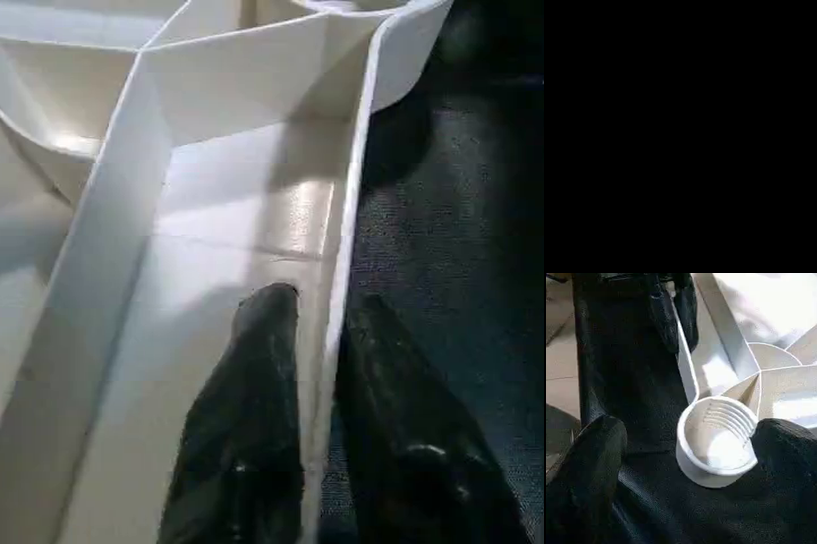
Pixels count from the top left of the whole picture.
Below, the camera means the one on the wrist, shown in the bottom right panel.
Is the gap between the camera and pixel (720, 384) smaller than 400 millimeters? Yep
which is deeper pixel (791, 332) or pixel (712, 386) Pixel (791, 332)
distance from camera to pixel (749, 308)? 299 millimeters
depth from camera for pixel (700, 483) 181 millimeters
pixel (796, 338) vs pixel (747, 279), which is further away Pixel (747, 279)
